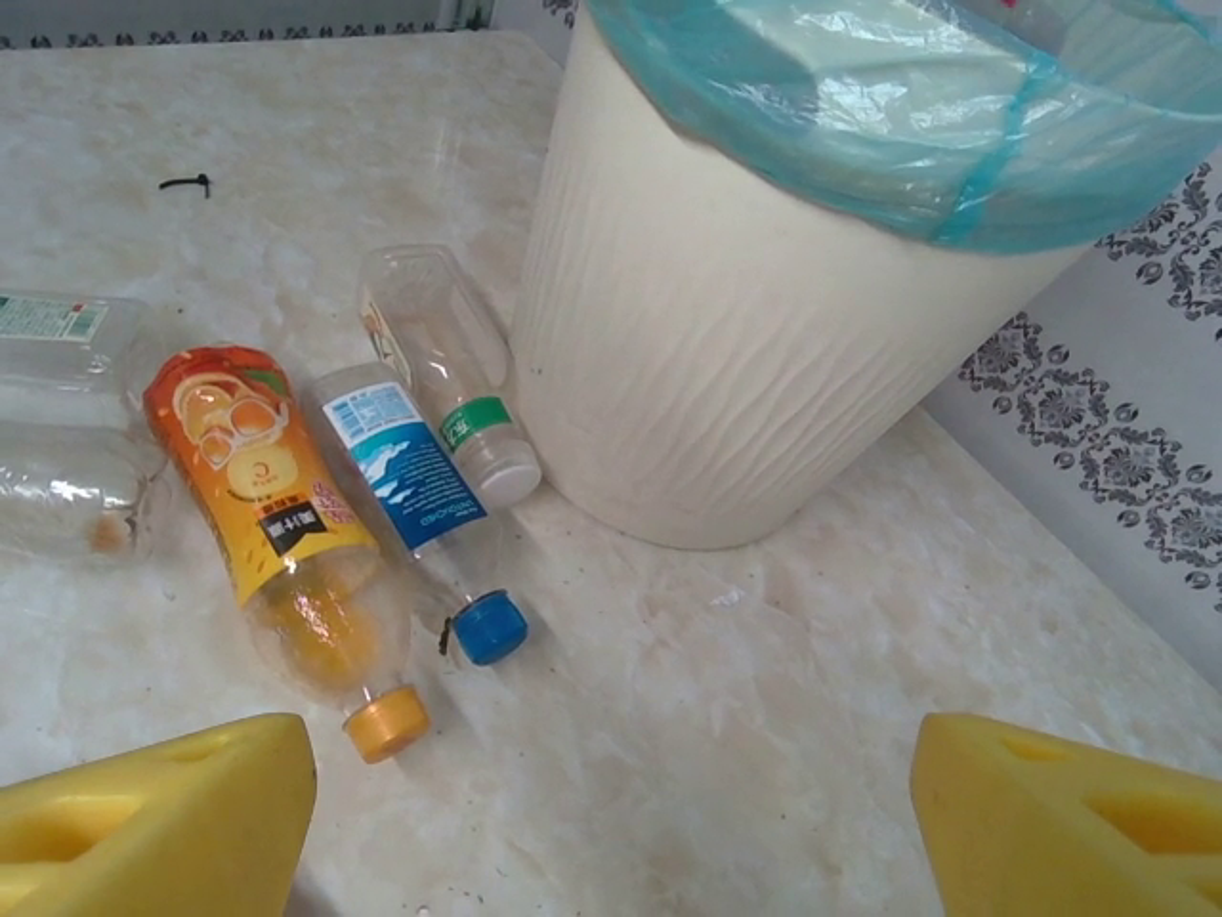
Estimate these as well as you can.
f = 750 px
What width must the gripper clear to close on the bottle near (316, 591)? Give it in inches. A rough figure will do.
About 2 inches
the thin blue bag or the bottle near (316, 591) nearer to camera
The thin blue bag
